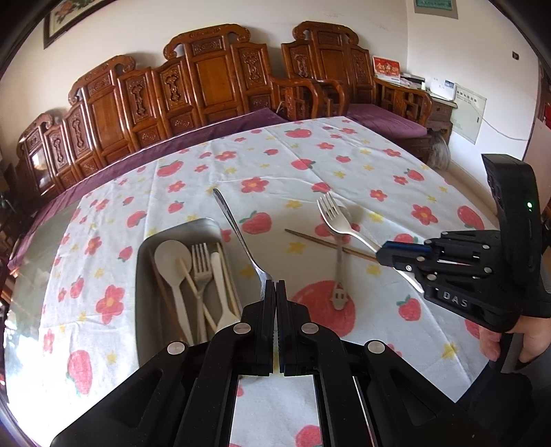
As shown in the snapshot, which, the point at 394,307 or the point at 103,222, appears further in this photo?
the point at 103,222

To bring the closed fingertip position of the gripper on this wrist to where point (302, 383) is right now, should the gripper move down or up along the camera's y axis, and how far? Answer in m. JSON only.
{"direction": "down", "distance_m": 0.118}

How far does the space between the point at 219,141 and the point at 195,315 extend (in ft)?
1.732

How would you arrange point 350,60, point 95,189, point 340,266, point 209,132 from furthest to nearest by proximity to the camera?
point 350,60 > point 209,132 > point 95,189 > point 340,266

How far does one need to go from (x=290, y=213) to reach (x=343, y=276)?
0.138 metres

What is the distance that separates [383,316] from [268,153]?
0.436 meters

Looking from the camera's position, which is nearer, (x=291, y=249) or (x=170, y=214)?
(x=291, y=249)

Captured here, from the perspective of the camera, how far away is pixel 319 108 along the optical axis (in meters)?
0.715

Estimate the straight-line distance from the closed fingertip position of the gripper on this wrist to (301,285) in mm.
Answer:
134

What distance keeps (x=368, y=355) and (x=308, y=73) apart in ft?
4.897

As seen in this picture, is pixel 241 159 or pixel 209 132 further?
pixel 209 132

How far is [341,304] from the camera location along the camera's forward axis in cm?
23.0

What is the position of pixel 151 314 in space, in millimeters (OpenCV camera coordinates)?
(-153, 99, 215)

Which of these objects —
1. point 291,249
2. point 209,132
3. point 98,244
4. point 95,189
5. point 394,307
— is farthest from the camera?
point 209,132

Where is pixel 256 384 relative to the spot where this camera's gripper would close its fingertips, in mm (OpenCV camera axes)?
(-19, 121, 49)

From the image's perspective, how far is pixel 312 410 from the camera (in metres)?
0.155

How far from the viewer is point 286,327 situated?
0.084 metres

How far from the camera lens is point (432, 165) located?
1283 mm

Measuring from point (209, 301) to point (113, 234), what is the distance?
292mm

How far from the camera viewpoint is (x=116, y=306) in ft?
0.799

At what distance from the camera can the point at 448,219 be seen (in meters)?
0.307

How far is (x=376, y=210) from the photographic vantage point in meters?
0.333

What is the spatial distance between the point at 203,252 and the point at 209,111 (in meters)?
1.102

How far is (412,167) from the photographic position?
42.8 centimetres

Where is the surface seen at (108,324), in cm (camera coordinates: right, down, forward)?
(-25.0, 13.6, 22.2)

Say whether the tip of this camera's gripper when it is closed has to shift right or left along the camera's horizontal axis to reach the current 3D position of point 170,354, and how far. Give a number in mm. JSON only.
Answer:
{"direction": "left", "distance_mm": 38}

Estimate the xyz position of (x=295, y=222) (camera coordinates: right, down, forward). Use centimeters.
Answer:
(3.2, -1.7, 32.9)
